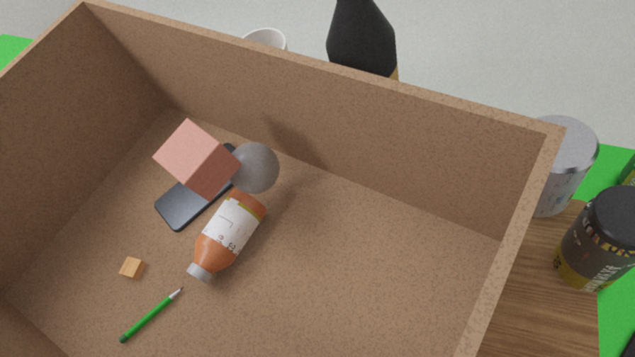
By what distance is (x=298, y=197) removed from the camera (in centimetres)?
58.6

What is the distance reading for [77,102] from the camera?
0.600m

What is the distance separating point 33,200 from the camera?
59.7 cm

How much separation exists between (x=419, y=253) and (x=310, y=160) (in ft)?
0.650

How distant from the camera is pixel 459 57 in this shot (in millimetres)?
1551

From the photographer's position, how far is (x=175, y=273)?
1.866 ft

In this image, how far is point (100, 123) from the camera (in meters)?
0.643

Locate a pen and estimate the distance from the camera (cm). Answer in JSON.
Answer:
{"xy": [148, 316], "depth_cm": 53.5}

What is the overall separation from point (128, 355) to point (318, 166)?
345 mm

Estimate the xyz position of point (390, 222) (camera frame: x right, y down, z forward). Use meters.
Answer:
(0.094, 0.057, 0.537)

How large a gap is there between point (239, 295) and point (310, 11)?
63.45 inches

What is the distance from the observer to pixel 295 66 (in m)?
0.417

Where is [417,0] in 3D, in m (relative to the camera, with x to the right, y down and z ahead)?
(0.420, -0.746, 1.757)

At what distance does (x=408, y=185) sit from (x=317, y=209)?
134 millimetres

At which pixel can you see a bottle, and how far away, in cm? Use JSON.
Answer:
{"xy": [226, 234], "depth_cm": 52.3}

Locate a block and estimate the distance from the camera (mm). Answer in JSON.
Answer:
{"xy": [132, 268], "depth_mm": 573}

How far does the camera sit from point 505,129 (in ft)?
1.090

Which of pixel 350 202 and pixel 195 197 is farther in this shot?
pixel 195 197

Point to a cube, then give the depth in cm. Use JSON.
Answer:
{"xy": [197, 160], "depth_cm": 45.2}

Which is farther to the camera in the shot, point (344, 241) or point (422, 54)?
point (422, 54)
